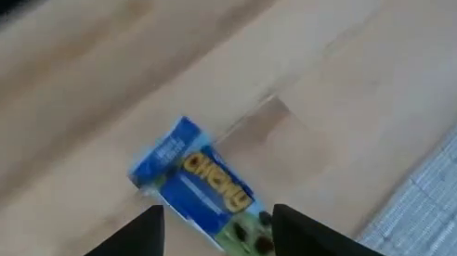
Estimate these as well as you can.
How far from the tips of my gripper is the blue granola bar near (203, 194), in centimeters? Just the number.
1.9
